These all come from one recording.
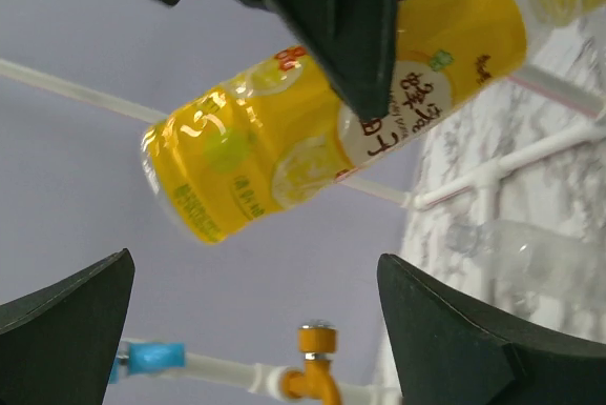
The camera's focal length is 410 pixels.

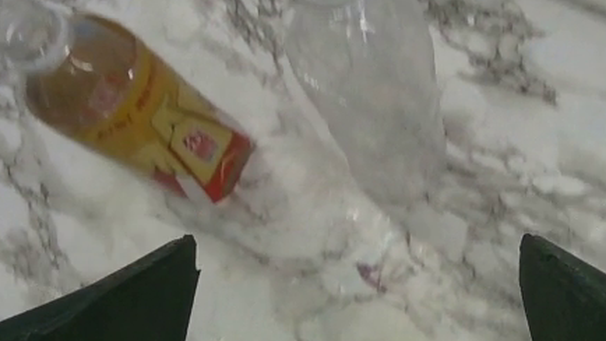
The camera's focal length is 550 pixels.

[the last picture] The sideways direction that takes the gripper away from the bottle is right.
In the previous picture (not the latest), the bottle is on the right.
